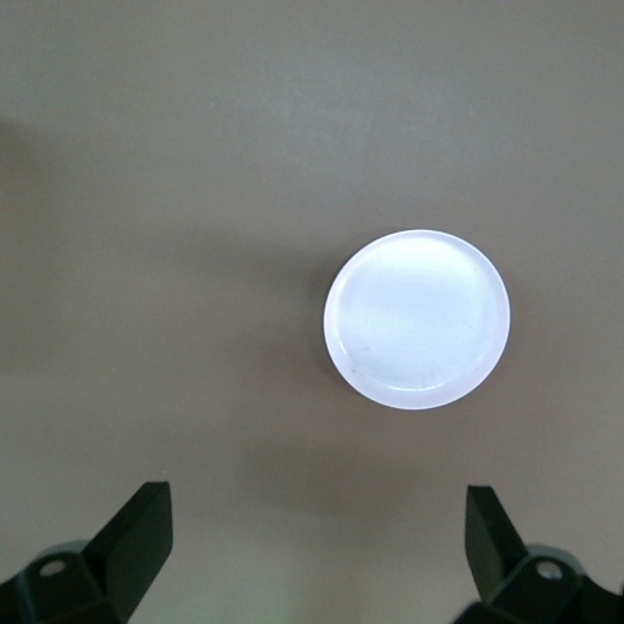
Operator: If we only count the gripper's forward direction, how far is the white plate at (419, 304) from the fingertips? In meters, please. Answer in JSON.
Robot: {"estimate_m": 0.35}
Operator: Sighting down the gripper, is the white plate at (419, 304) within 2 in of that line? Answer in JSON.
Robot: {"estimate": false}
